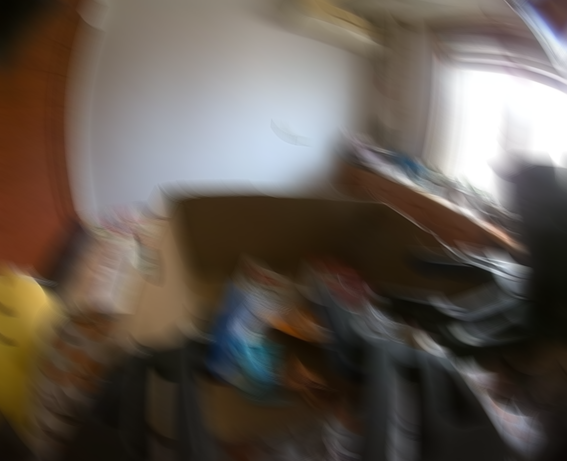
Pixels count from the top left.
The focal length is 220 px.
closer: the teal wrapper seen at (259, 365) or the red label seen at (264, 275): teal wrapper
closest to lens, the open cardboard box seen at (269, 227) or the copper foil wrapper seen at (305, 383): copper foil wrapper
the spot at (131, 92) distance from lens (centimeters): 111.0
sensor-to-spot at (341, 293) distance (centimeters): 22.6
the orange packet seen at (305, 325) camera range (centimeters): 20.3
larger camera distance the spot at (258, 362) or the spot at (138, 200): spot at (138, 200)
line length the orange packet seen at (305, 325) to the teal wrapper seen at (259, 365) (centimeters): 6.3
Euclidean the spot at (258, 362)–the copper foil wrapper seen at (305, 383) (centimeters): 4.7
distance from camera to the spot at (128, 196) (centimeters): 152.0
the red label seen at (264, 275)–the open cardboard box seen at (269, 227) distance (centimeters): 6.5
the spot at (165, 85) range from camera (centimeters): 120.6
